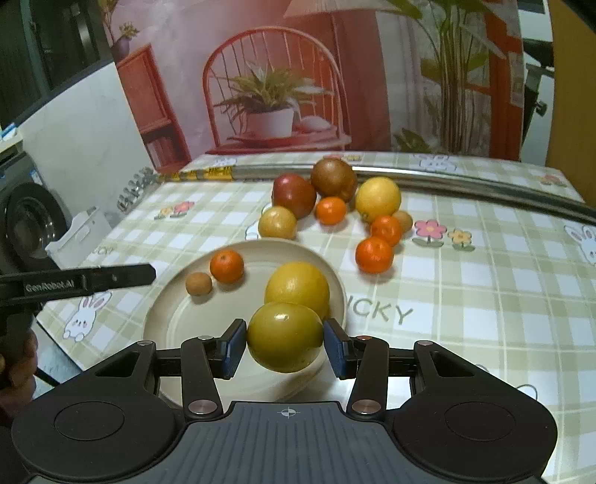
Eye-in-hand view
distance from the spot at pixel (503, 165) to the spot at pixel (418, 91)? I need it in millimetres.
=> 291 mm
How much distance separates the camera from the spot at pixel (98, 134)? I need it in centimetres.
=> 108.6 cm
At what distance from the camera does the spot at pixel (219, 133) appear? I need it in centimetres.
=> 80.0 cm
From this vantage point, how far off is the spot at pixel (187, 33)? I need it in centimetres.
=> 56.5 cm
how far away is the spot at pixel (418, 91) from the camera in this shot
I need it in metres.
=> 0.538 m
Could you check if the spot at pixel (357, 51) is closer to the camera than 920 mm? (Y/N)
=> Y
